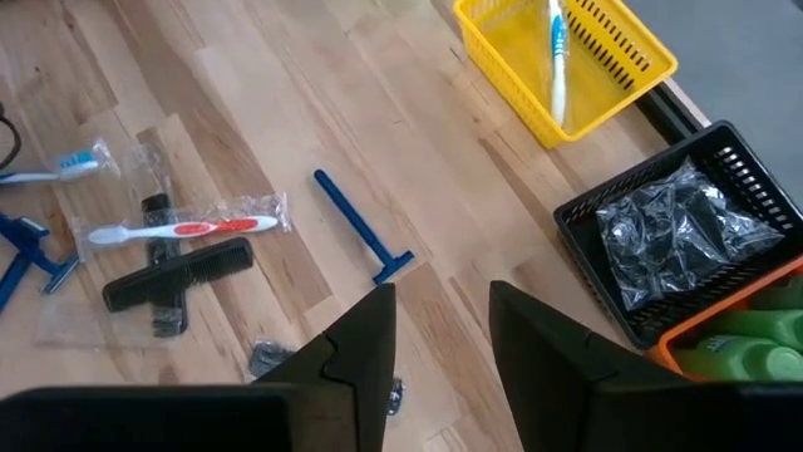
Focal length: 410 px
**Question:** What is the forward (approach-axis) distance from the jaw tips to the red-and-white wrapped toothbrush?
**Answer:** 23.3 cm

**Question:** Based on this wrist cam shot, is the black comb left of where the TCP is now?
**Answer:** yes

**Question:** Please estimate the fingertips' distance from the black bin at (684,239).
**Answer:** 27.1 cm

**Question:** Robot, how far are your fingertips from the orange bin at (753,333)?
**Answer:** 26.6 cm

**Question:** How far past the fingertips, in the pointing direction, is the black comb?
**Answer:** 21.3 cm

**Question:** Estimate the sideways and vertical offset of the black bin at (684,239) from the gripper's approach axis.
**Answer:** right: 19.3 cm, down: 5.8 cm

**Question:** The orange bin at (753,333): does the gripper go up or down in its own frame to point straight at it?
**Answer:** down

